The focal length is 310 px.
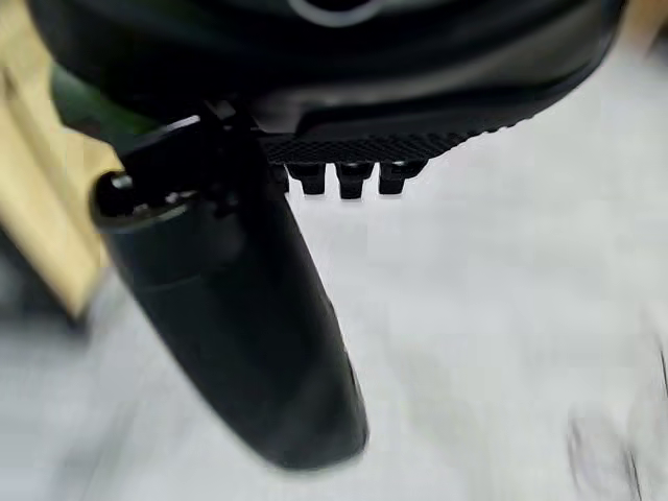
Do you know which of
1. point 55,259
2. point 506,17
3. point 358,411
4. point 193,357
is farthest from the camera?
point 55,259

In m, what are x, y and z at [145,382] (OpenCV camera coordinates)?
(-0.387, 0.251, 0.649)

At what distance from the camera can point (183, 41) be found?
0.043 meters

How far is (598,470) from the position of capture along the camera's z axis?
0.612m

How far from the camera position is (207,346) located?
0.208 ft

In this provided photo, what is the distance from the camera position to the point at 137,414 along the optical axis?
0.613 meters

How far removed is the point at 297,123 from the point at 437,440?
2.355ft

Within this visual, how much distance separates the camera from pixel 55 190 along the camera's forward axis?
1.931 feet

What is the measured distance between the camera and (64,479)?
542 mm

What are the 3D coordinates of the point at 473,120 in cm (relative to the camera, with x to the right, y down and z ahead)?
(2.6, -2.6, 5.9)

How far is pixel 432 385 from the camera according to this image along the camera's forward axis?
688 mm

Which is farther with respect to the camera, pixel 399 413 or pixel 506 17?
pixel 399 413

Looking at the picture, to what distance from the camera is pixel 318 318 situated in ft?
0.247

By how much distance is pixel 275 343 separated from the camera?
0.227ft

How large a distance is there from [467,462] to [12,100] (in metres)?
1.007

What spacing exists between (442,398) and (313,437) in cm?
68.3

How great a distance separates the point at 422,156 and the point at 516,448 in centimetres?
76.2

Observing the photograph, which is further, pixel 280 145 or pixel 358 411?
pixel 358 411

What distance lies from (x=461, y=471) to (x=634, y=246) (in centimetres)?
87.0

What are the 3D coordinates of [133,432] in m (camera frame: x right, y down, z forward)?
(-0.379, 0.325, 0.594)

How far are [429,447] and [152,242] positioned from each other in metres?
0.710

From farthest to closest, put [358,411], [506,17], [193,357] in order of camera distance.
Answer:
[358,411]
[193,357]
[506,17]

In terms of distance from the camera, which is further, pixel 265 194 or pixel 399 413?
pixel 399 413
